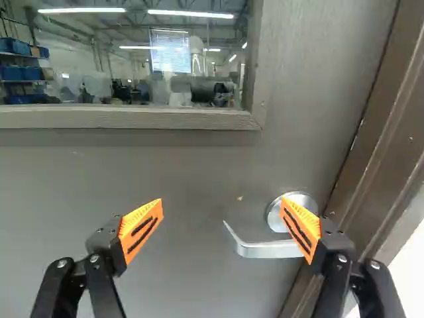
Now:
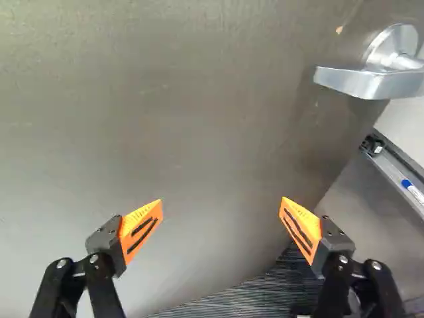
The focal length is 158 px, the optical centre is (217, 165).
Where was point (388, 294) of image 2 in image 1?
on the gripper
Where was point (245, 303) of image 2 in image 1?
out of view
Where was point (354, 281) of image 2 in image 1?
on the gripper
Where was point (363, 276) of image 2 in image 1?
on the gripper
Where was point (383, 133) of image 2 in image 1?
hidden
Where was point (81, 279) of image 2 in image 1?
on the gripper
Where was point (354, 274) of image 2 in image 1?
on the gripper
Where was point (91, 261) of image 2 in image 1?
on the gripper
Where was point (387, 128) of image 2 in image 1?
hidden
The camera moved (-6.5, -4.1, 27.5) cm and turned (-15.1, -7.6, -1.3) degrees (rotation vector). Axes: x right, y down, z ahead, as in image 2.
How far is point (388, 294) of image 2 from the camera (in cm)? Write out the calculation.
In image 1: it moves with the camera, so can't triangulate
Depth: about 8.1 cm
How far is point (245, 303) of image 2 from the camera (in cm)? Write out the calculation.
In image 1: out of view, so can't triangulate
Depth: about 80.3 cm
